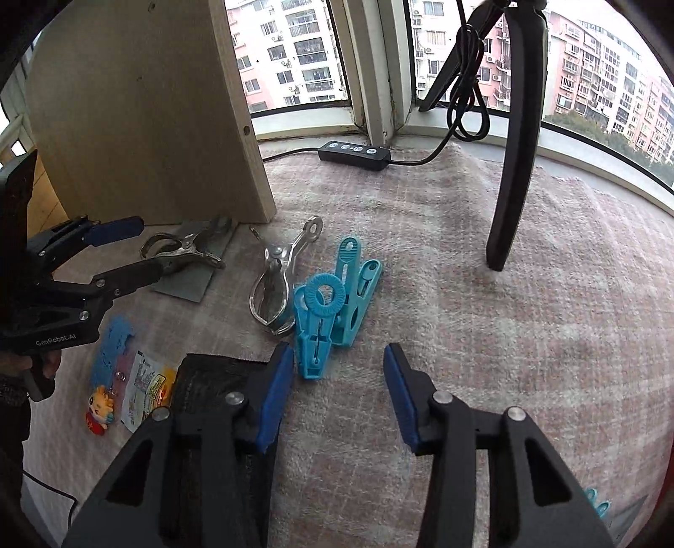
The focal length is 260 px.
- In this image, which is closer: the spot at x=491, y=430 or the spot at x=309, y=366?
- I'd say the spot at x=491, y=430.
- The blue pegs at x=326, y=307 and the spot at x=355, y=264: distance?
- Estimated: 2.7 centimetres.
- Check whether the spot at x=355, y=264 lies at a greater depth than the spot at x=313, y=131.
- no
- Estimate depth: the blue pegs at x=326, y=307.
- Looks like 12.3 centimetres.
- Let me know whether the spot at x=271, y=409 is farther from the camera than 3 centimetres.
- yes
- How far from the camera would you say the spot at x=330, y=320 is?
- 12.4 centimetres, roughly.
